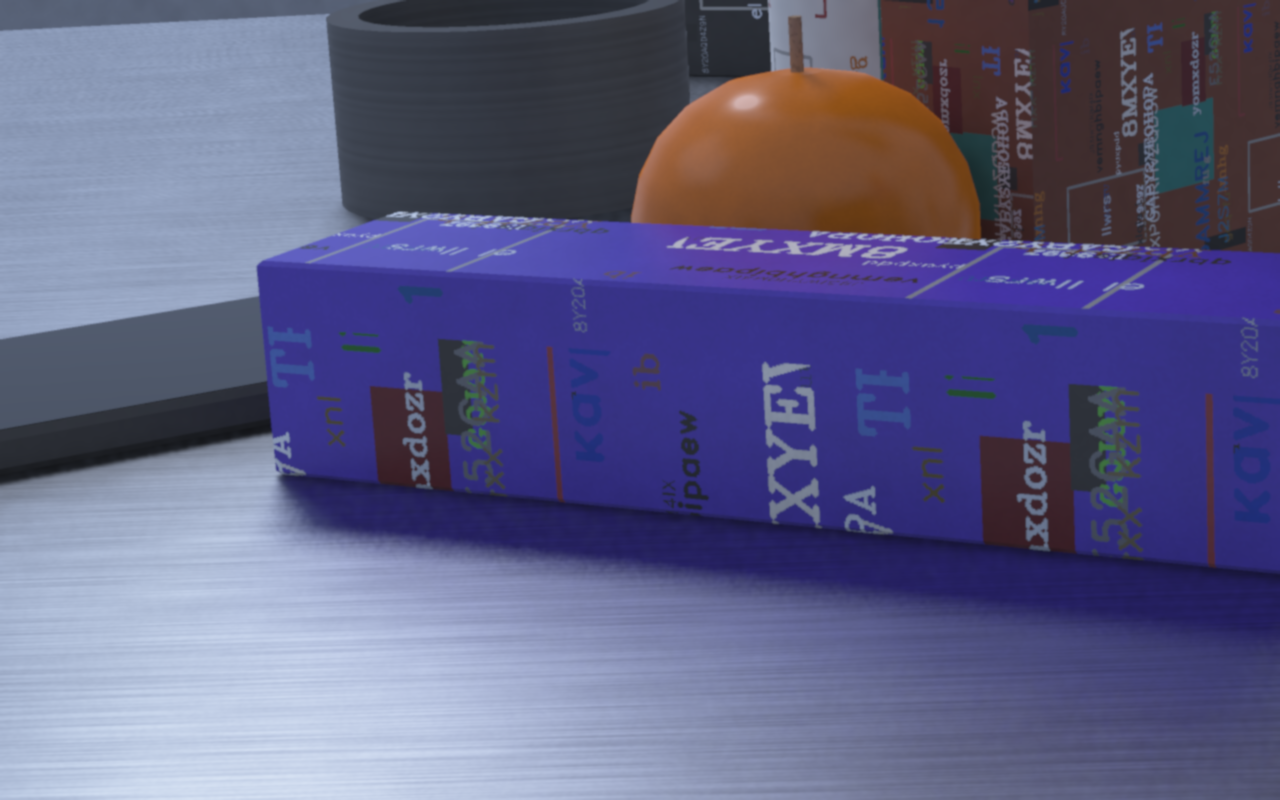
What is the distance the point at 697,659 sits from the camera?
0.420m

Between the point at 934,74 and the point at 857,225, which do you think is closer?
the point at 857,225

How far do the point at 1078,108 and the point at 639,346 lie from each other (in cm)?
12.2

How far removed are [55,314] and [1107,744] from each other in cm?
35.0

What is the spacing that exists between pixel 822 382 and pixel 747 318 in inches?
0.63

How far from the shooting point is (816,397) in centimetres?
46.9

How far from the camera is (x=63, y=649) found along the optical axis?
44.1cm

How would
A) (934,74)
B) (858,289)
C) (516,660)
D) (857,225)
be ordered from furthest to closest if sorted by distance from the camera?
(934,74)
(857,225)
(858,289)
(516,660)

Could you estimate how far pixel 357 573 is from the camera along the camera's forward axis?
1.535ft

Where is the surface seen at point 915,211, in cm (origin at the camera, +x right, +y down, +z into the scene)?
(4.9, -3.3, 52.9)

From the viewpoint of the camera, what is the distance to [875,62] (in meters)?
0.632

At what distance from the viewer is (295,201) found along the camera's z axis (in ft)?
2.570

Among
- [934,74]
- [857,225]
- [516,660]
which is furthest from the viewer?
[934,74]

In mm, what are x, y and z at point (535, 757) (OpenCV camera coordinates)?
(-14, 46, 387)

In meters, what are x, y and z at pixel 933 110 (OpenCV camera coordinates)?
(0.056, -0.055, 0.570)

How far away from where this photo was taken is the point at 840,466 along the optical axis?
18.52 inches

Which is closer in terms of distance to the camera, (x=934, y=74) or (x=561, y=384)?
(x=561, y=384)

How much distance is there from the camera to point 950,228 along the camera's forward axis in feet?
1.754

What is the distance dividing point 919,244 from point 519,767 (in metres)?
0.148

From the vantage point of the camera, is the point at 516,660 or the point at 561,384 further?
the point at 561,384

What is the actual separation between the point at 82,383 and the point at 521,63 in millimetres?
194

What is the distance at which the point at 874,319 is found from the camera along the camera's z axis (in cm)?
46.1

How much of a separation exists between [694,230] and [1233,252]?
0.096m
